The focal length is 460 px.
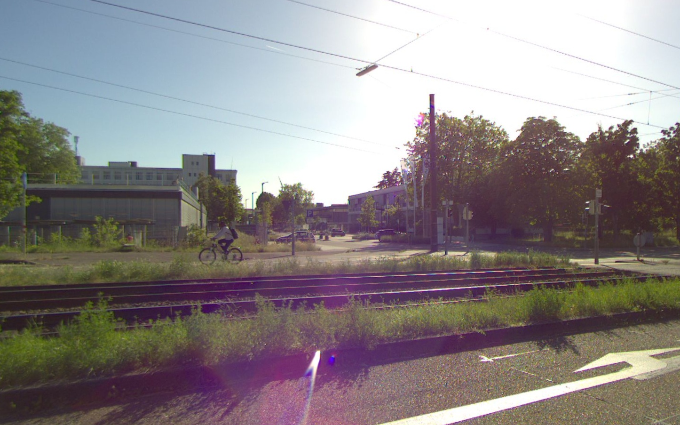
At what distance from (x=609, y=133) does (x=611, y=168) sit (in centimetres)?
399

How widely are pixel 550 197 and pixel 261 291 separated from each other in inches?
1750

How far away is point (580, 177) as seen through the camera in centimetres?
4281

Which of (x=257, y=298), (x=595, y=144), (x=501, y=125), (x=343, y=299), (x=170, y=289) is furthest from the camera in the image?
(x=501, y=125)

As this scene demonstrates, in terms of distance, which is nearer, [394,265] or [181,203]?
[394,265]

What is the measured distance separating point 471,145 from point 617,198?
63.7 ft

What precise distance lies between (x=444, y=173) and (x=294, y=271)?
53.7 metres

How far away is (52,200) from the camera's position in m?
42.6

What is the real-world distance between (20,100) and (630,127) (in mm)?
48190

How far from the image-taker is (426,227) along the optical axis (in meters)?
33.3

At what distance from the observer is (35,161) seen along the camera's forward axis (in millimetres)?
82634

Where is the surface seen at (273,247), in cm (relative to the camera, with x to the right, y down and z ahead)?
(-413, 212, 2970)

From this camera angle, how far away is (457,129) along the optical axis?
61756 millimetres

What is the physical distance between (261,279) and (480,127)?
53455 mm

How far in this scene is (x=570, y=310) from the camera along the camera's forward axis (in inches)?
271

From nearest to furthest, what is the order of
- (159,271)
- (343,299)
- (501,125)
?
(343,299) → (159,271) → (501,125)

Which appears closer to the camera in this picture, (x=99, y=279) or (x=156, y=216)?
(x=99, y=279)

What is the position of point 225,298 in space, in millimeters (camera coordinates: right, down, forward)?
(-2109, 1537, 8822)

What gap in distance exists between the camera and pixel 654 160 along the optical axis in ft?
169

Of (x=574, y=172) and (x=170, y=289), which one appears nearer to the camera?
(x=170, y=289)

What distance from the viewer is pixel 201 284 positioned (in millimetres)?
11108

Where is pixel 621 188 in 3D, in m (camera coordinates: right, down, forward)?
(26.61, -2.21, 41.60)

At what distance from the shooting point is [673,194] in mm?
48267
